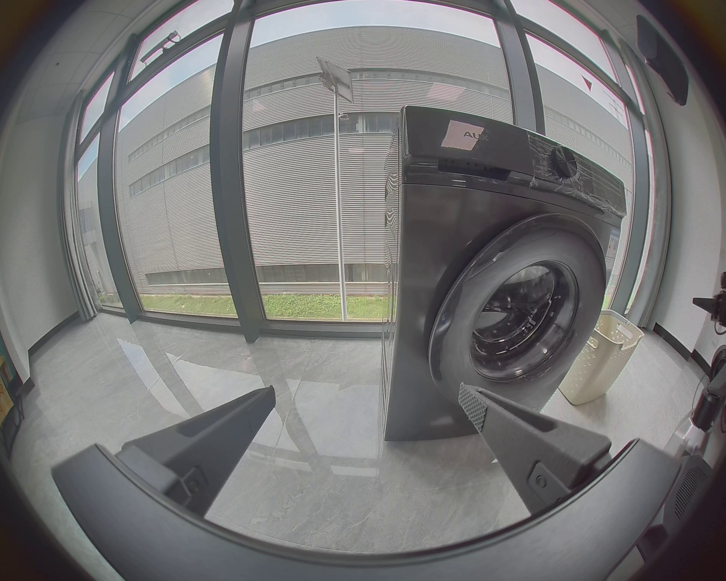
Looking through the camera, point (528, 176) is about 22.1 centimeters away.
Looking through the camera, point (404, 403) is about 43.5 centimeters away.
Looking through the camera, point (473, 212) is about 26.0 centimeters away.
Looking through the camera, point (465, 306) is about 29.0 centimeters away.
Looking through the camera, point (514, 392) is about 42.5 centimeters away.
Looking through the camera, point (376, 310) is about 107.7 centimeters away.
